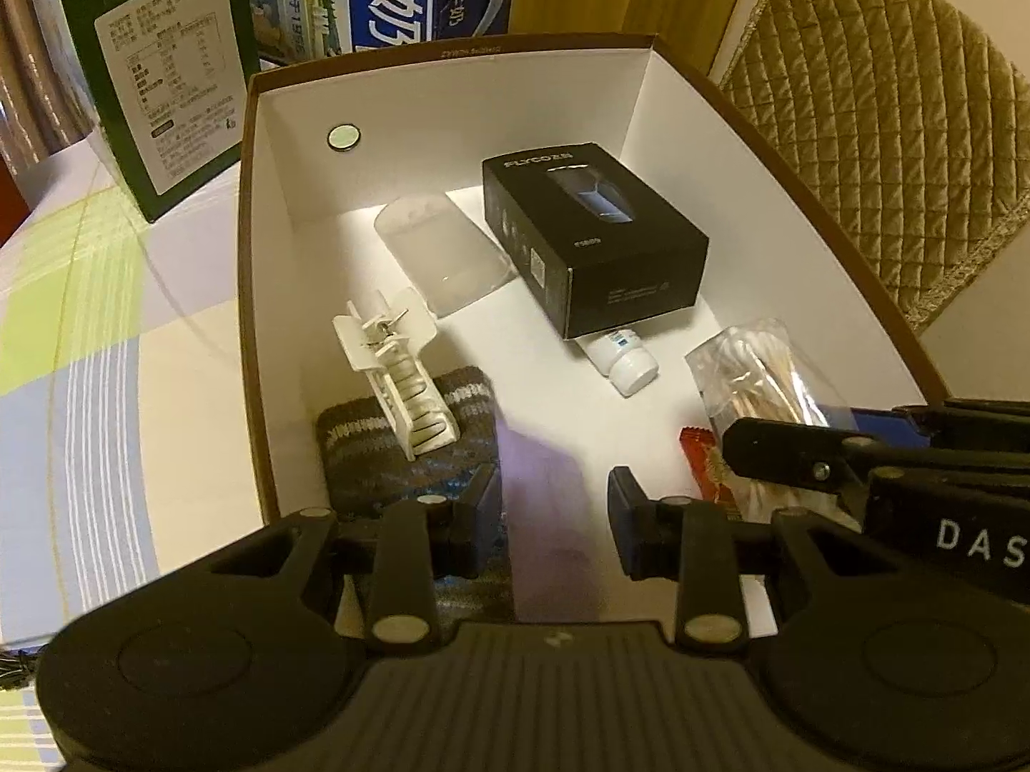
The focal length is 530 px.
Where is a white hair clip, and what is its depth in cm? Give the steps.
Position in the image: (393, 371)
Opposite edges: (378, 314), (440, 447)
Size in the image = sqrt((440 - 378)**2 + (447 - 314)**2) = 147 px
Real size ~ 6.6 cm
Distance from the camera = focal length * real size / size in the image = 530 * 6.6 / 147 = 23.8 cm
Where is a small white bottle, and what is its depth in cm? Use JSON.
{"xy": [626, 358], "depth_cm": 27.1}
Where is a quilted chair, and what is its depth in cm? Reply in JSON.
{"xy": [894, 108], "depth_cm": 45.2}
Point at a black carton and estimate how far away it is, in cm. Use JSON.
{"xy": [592, 238], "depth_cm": 24.6}
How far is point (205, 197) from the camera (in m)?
0.318
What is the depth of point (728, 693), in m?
0.048
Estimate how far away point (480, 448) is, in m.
0.238
